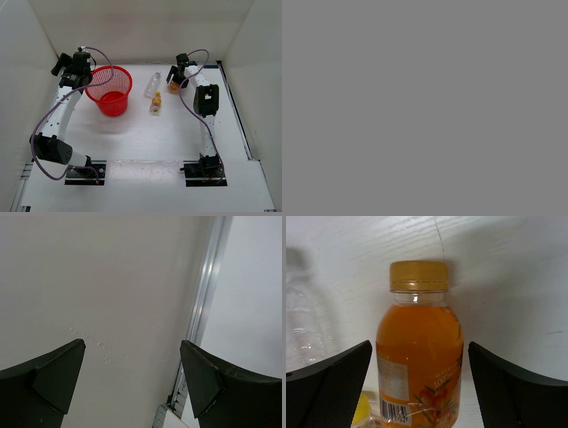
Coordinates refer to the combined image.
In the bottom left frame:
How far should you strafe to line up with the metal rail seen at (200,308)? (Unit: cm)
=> right 18.7 centimeters
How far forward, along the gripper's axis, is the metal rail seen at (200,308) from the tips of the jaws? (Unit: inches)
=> 10.7 inches
